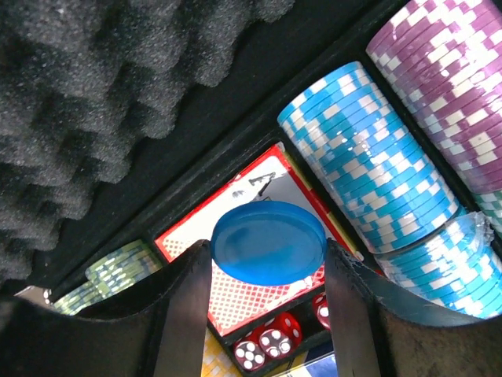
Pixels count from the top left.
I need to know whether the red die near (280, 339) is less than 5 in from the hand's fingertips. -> yes
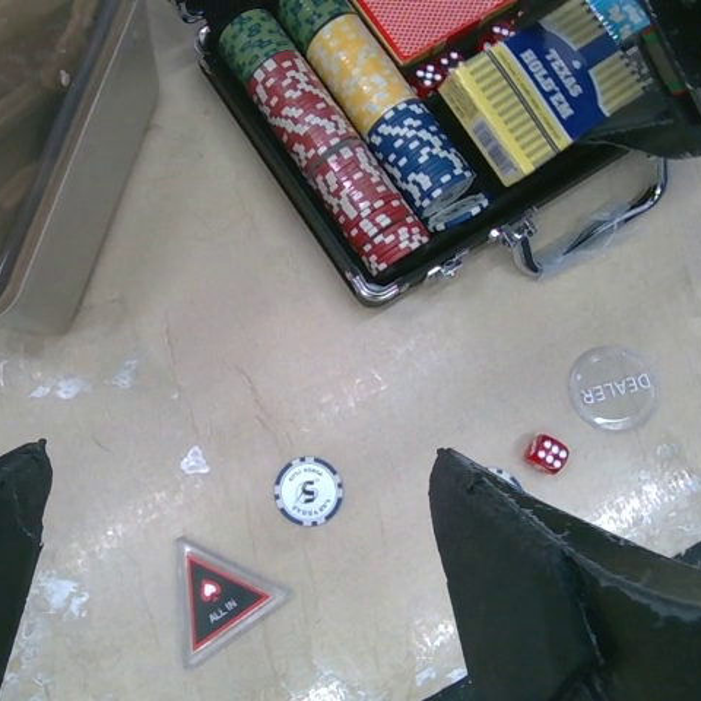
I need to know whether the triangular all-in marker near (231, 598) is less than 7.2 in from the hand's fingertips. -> no
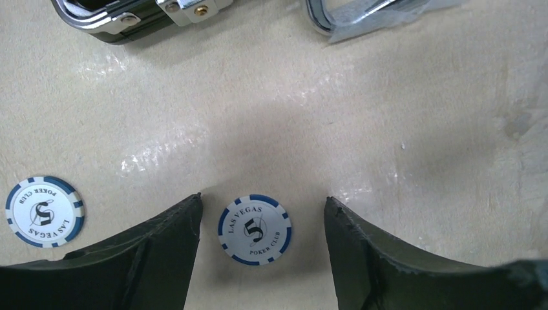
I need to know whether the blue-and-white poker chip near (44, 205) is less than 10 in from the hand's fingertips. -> yes
